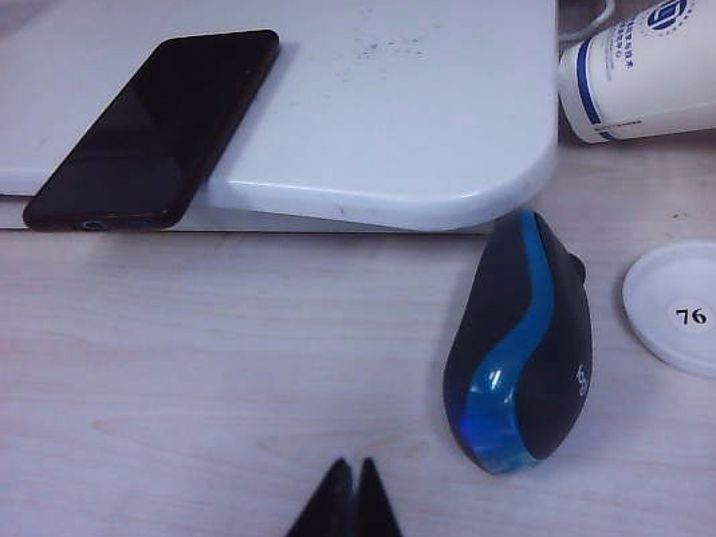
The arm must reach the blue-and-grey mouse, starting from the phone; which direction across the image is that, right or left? right
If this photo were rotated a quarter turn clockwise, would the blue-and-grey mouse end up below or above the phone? below
